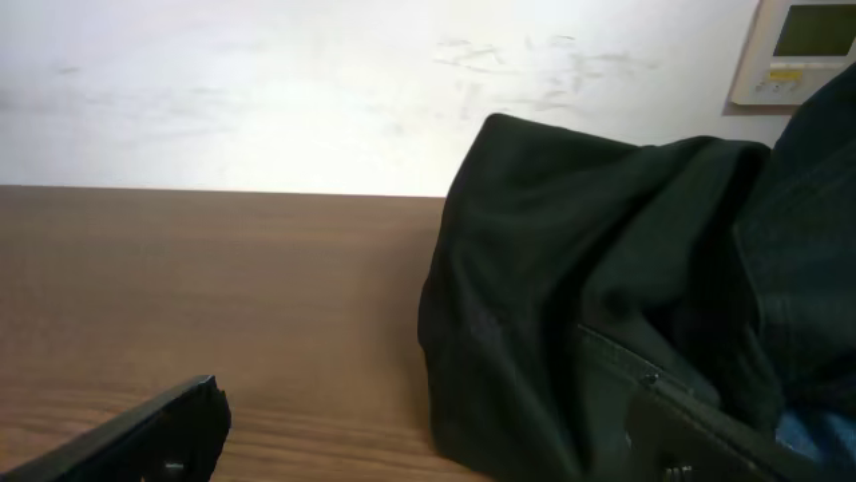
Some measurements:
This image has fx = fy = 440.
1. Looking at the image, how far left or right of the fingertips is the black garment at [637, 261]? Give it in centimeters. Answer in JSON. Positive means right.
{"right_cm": 11.4}
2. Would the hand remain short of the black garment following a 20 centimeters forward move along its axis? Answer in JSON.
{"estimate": false}
